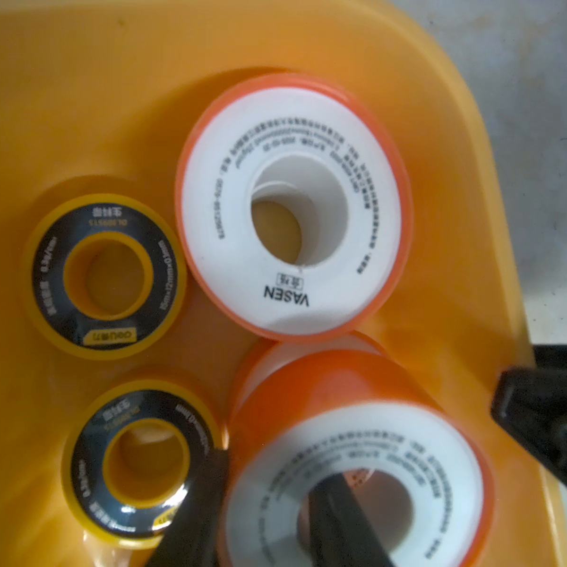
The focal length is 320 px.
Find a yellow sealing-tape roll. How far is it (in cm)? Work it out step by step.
Pixel: (100, 317)
Edge pixels: (102, 359), (107, 194)
Span in pixels = √((107 - 102)² + (359 - 194)²) = 165 px
Physical span ≈ 5.4 cm
Distance = focal length × physical span / span in pixels = 320 × 5.4 / 165 = 10.5 cm
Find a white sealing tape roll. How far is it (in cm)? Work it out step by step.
Pixel: (286, 144)
Edge pixels: (177, 212), (410, 201)
Span in pixels = √((410 - 177)² + (212 - 201)²) = 233 px
Physical span ≈ 6.9 cm
Distance = focal length × physical span / span in pixels = 320 × 6.9 / 233 = 9.5 cm
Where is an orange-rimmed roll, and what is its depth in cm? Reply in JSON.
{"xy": [340, 414], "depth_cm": 6.8}
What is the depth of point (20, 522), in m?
0.103
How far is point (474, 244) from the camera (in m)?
0.091
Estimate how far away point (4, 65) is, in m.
0.077
